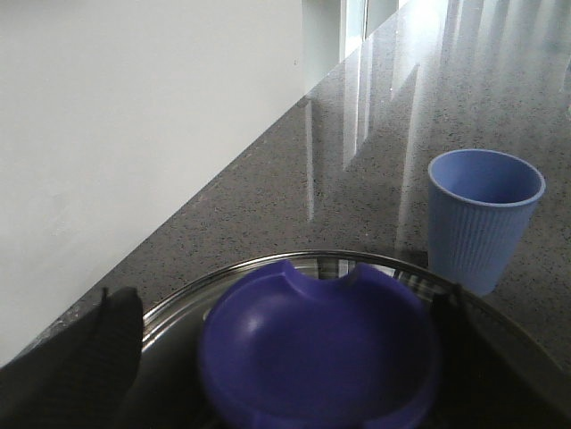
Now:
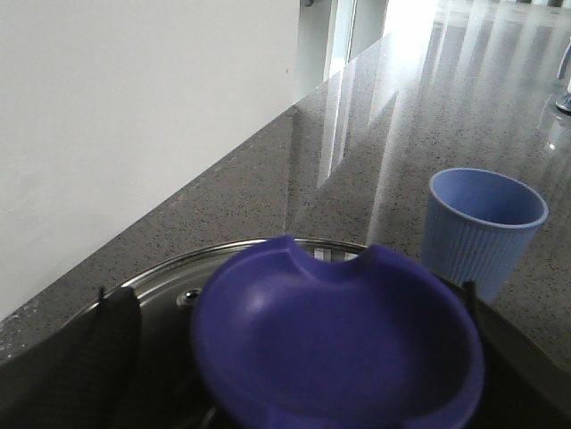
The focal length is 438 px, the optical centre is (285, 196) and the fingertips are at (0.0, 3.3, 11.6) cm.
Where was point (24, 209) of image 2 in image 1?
[57, 225]
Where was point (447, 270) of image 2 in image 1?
[452, 250]
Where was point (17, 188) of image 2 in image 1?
[49, 207]
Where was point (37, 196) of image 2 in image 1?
[68, 212]
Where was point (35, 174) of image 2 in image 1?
[63, 193]
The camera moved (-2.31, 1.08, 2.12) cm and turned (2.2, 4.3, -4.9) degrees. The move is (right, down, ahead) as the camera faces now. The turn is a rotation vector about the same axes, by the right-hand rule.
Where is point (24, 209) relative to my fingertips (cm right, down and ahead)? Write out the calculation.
In image 1: (57, 225)
Lens distortion: small
Corrected for the turn = (57, 225) rotated by (-2.2, -4.3, 4.9) degrees = (10, 222)
Disparity in x = 10 − 24 = -14 px
Pixels from centre = 10 − 285 = -275 px
Depth = (focal length × move right − pixels from centre × move ahead) ÷ disparity = (438 × (-2.31) − (-275) × 2.12) ÷ (-14) = (-1011.78 − (-583)) ÷ (-14) = -428.78 ÷ (-14) = 30.6 cm
Right of the camera ≈ -18.0 cm
Down from the camera ≈ 0.9 cm
From the fingertips = (right, down, depth) − fingertips = (-18.0, 0.9, 30.6) − (0.0, 3.3, 11.6) = (-18.0, -2.4, 19.0) cm
Would closing now pinch that exact spot? no
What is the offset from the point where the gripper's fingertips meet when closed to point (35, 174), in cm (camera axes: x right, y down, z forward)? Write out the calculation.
In image 1: (63, 193)
Lens distortion: small
Corrected for the turn = (63, 193) rotated by (-2.2, -4.3, 4.9) degrees = (20, 189)
Disparity in x = 20 − 35 = -15 px
Pixels from centre = 20 − 285 = -265 px
Depth = (focal length × move right − pixels from centre × move ahead) ÷ disparity = (438 × (-2.31) − (-265) × 2.12) ÷ (-15) = (-1011.78 − (-561.8)) ÷ (-15) = -449.98 ÷ (-15) = 30.0 cm
Right of the camera ≈ -17.0 cm
Down from the camera ≈ -1.5 cm
From the fingertips = (right, down, depth) − fingertips = (-17.0, -1.5, 30.0) − (0.0, 3.3, 11.6) = (-17.0, -4.8, 18.4) cm
Would closing now pinch that exact spot? no
